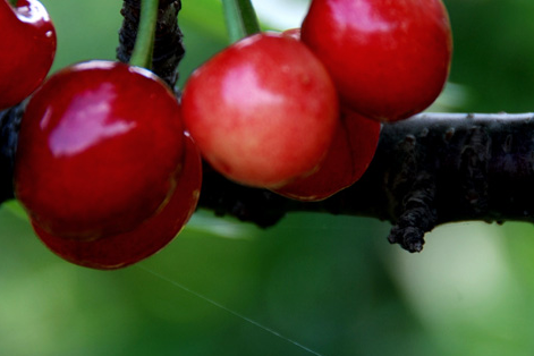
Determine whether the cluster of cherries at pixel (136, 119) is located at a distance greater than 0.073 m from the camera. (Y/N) Y
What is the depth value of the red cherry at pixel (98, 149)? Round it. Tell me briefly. Around 0.16 m.
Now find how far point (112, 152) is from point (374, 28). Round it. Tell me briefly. Roughly 0.03 m.
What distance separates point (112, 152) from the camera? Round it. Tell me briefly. 0.16 m, roughly.
